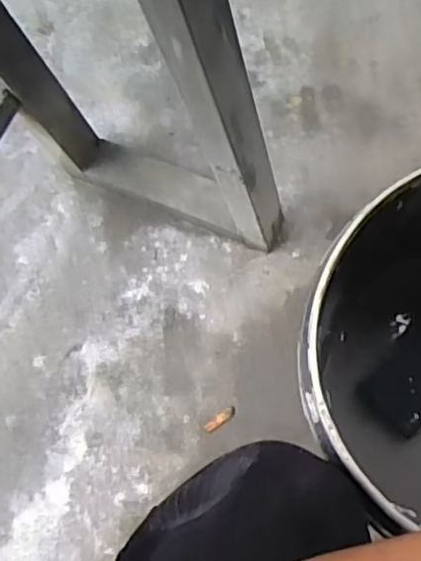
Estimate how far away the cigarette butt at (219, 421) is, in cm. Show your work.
Endpoints: (204, 431), (235, 408)
True size ≈ 4.7 cm
Apparent size = sqrt((235 - 204)^2 + (431 - 408)^2) = 39 px
Focal length ≈ 640 px
Distance from the camera = focal length * true size / apparent size = 640 * 4.7 / 39 = 77.1 cm
